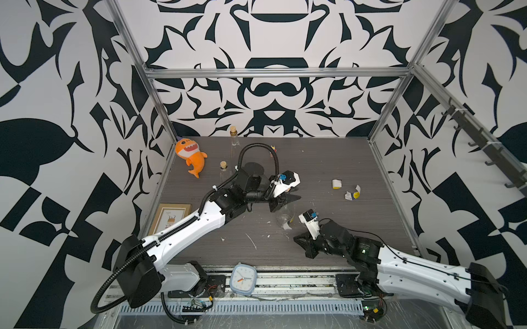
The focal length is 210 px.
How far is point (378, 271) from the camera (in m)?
0.565
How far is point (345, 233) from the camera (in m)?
0.591
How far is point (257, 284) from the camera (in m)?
0.769
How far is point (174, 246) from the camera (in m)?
0.434
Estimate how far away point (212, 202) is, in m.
0.532
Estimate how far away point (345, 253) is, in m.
0.601
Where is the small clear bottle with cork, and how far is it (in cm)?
(223, 164), 76.5 cm
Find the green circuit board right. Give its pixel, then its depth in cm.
(373, 310), 71.9 cm
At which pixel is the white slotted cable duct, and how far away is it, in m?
(317, 307), 0.721 m
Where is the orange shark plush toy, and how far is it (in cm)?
(193, 157), 106.1 cm
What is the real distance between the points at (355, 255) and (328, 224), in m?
0.107
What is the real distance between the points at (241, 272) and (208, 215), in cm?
38.5
